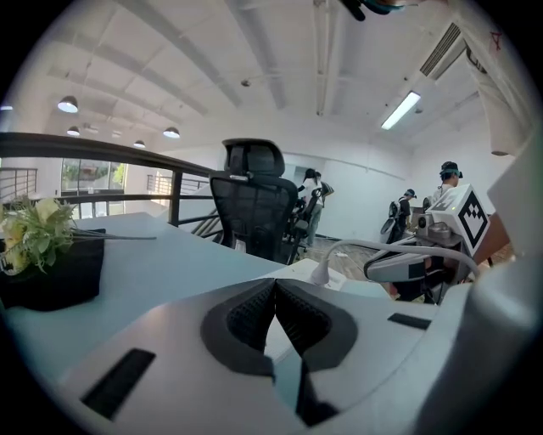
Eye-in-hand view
What's the depth of pixel [330, 116] in this frame? Use feet. Tell me briefly. -> The camera's distance to pixel [330, 116] comes out to 9.7 ft.
Which is further off, pixel [370, 230] or pixel [212, 166]? Use a full sentence. -> Of the two, pixel [370, 230] and pixel [212, 166], the farther is pixel [212, 166].
How far from the camera would you say pixel [234, 268] is? Use feet. Tell me briefly. -> The scene depth at pixel [234, 268] is 0.7 ft.
Need depth of pixel [333, 133] from the camera. Use feet. Tell me briefly. -> Pixel [333, 133] sits 9.9 ft from the camera.
